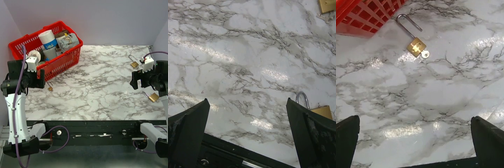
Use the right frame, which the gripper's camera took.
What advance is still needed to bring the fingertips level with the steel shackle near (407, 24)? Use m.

0.275 meters forward.

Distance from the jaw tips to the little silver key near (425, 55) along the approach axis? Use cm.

It's 23.3 centimeters.

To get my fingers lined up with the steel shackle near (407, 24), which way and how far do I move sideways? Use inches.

Around 1.0 inches to the left.

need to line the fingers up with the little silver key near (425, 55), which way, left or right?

It's right for the little silver key near (425, 55).

